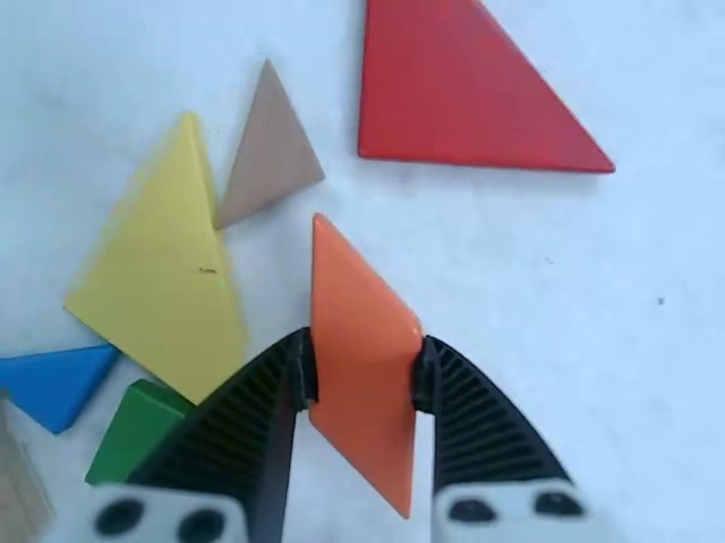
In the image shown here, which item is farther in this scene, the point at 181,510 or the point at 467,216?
the point at 467,216

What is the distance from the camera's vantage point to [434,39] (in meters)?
0.13

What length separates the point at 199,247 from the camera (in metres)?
0.14

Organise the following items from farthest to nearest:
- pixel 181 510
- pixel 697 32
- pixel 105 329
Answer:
pixel 105 329 → pixel 697 32 → pixel 181 510

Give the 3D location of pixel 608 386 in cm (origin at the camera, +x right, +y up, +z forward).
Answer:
(6.9, -3.3, 14.1)

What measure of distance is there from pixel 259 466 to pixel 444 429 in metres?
0.03

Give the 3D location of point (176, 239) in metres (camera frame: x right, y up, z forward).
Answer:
(-0.049, 0.007, 0.141)

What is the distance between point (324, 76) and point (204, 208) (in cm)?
4.7

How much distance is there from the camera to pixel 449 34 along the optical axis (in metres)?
0.13

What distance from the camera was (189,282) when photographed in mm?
142

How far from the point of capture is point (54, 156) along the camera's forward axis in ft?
0.48

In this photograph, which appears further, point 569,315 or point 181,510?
point 569,315

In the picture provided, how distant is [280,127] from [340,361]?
61 millimetres

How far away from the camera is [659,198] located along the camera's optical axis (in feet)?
0.43

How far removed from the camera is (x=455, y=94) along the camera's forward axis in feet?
0.42

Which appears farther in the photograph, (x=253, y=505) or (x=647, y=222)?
(x=647, y=222)

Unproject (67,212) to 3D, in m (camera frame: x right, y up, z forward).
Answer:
(-0.083, 0.015, 0.148)

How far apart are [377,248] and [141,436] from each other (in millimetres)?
88

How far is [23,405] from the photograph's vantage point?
15.0 cm

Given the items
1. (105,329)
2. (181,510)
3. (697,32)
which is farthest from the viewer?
(105,329)

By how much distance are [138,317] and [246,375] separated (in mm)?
54

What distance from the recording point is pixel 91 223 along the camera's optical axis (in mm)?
148

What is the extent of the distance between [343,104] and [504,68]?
41 mm
